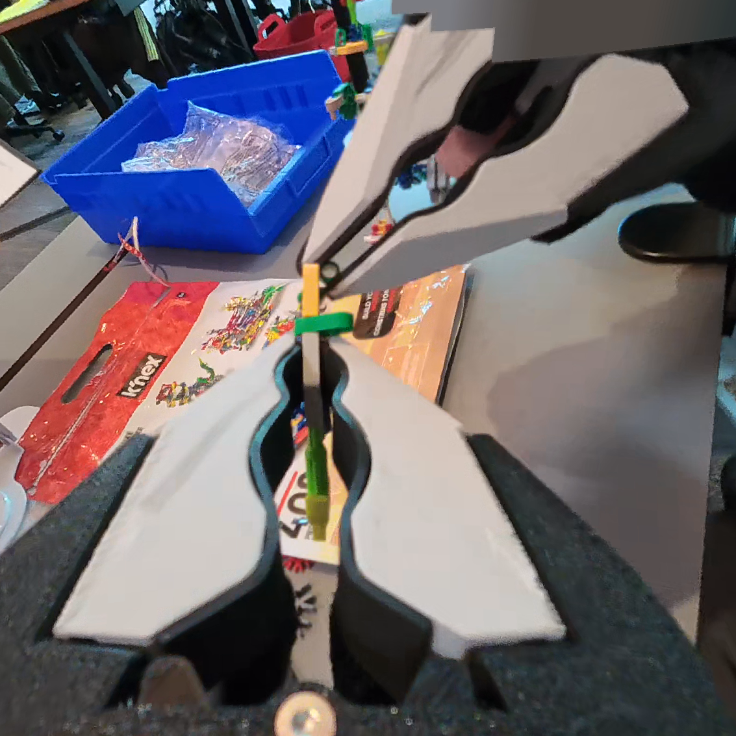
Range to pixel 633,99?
Depth: 140 millimeters.
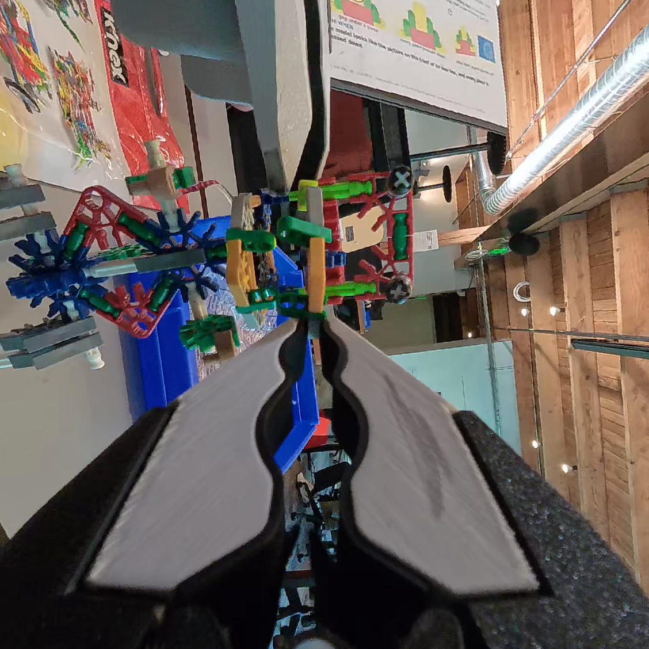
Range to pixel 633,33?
Depth: 4284 millimeters.
